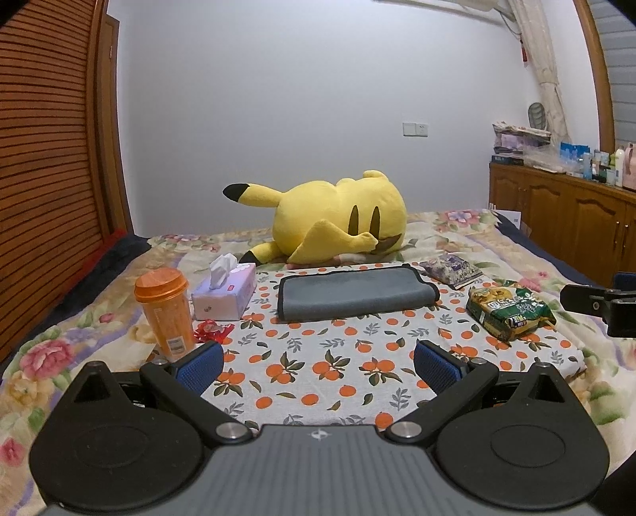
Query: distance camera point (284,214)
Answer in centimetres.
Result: 79.3
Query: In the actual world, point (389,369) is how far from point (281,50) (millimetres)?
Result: 1919
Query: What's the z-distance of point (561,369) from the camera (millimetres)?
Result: 318
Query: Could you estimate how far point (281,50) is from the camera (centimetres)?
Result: 145.4
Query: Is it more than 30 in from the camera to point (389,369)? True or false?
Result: False
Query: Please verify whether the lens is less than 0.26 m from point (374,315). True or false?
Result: False
